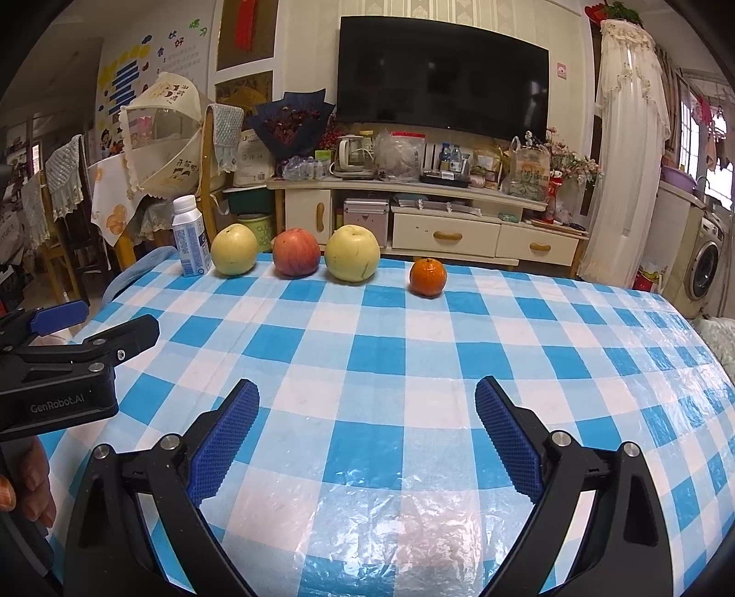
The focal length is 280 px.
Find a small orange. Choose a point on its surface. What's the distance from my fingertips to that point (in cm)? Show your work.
Where the fingertips would meet: pixel (372, 382), depth: about 12.9 cm
Small orange: pixel (427, 276), depth: about 37.0 cm
Forward = object depth - fingertip depth = 37.0 - 12.9 = 24.1 cm
Right of the fingertips: about 7.6 cm
Down from the fingertips: about -7.3 cm
Total distance = sqrt(forward^2 + right^2 + down^2) = sqrt(24.1^2 + 7.6^2 + (-7.3)^2) = 26.3 cm
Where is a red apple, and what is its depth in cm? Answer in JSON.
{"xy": [297, 251], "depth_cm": 39.5}
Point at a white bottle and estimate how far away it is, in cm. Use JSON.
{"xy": [189, 235], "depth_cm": 38.5}
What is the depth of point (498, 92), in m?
1.138
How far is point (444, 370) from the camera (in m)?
0.268
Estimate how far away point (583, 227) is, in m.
1.361
